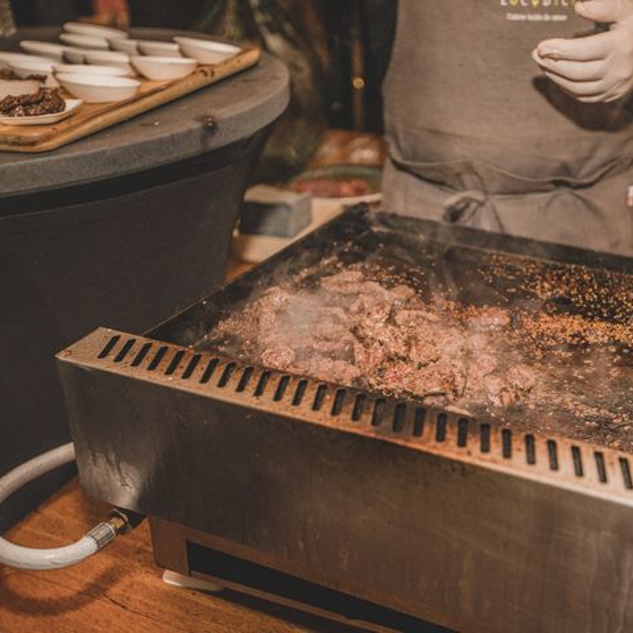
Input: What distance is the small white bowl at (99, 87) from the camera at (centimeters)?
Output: 140.9 centimeters
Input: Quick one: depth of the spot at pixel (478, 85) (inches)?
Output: 69.5 inches
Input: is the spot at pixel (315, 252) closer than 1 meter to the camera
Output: nope
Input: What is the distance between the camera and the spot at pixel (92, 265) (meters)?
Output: 1.357 meters
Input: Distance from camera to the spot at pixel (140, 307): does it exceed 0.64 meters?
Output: yep
